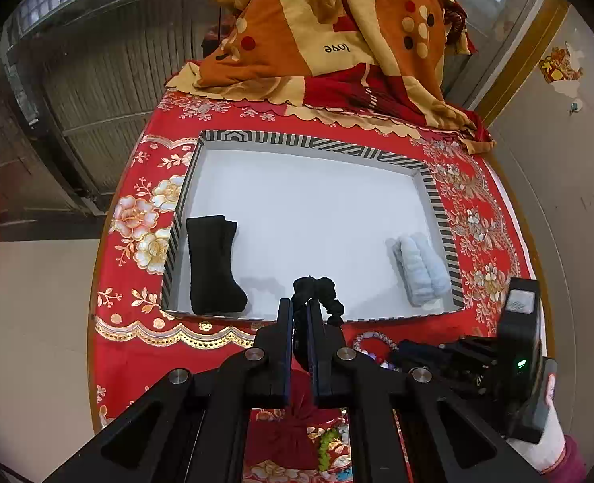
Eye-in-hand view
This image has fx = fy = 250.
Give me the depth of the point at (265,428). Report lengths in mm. 176
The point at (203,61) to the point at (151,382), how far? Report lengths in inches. 20.8
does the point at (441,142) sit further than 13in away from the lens Yep
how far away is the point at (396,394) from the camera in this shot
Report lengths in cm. 5.9
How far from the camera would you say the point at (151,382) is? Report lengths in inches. 7.1
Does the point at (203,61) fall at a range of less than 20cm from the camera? Nope
